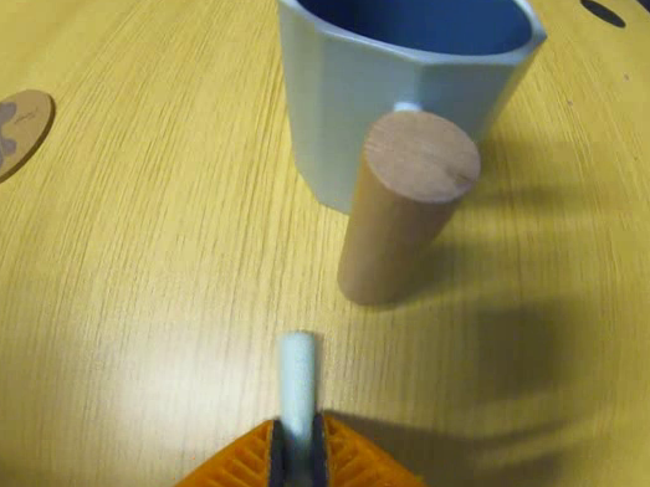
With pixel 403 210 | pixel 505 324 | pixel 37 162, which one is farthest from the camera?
pixel 37 162

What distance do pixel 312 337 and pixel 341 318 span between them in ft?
0.047

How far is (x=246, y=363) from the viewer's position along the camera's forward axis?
149mm

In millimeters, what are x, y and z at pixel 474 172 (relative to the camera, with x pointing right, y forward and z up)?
(27, 69, 15)

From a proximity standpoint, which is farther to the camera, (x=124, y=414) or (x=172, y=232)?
(x=172, y=232)

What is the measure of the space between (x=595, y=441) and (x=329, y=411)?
5.31 inches

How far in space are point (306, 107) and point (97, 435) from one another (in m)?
0.170

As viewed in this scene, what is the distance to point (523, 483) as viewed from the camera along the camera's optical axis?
0.130m

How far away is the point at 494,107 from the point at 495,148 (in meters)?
0.096

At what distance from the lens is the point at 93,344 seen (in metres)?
0.148

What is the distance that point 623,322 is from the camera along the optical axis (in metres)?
0.158

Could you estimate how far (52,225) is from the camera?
16.8 cm

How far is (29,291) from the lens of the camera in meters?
0.155

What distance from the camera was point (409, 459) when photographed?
0.445ft

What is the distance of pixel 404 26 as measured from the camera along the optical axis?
0.142 meters

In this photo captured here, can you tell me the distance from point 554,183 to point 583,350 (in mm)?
97

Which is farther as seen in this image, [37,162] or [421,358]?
[37,162]

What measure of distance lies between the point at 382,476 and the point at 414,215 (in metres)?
0.084

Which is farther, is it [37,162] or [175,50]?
[175,50]

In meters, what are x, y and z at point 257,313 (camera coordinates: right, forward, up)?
(-0.027, 0.156, -0.032)

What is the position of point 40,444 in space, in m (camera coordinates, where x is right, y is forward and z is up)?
(-0.131, 0.128, -0.106)

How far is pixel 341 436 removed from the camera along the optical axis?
0.395ft

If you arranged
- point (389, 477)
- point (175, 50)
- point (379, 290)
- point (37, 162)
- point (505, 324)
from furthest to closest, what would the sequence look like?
point (175, 50) → point (37, 162) → point (505, 324) → point (379, 290) → point (389, 477)
